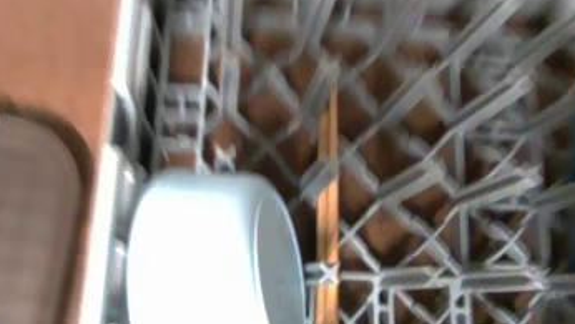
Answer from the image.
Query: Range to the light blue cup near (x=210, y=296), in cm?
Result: 22.0
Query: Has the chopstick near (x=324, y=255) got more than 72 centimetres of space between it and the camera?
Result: No.
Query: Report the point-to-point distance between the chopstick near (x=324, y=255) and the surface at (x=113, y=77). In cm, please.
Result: 15.7
